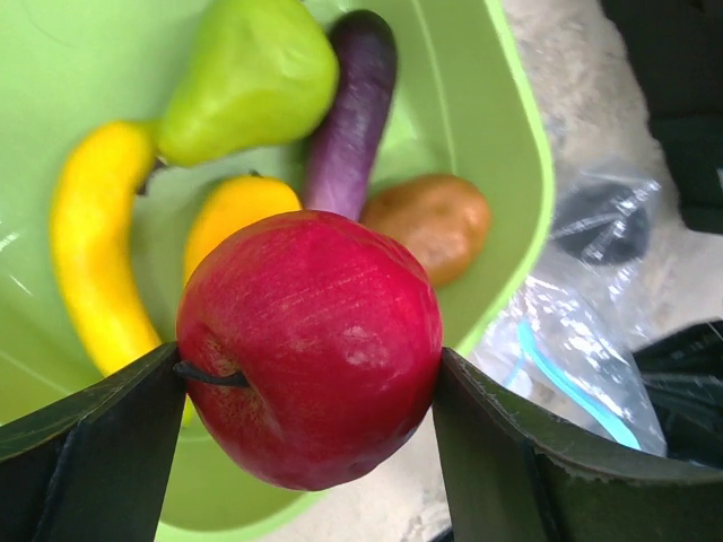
**Question:** Which one is more in the foreground, the point at (221, 436) or the point at (490, 443)?
**Answer:** point at (490, 443)

**Question:** Which one is more in the foreground, the point at (501, 329) or the point at (215, 430)?
**Answer:** point at (215, 430)

**Question:** Which one is more in the foreground, the point at (494, 473) or the point at (10, 73)?
**Answer:** point at (494, 473)

**Question:** Say the depth of the point at (323, 370). (Unit: meters) Roughly is fine. Number only.
**Answer:** 0.11

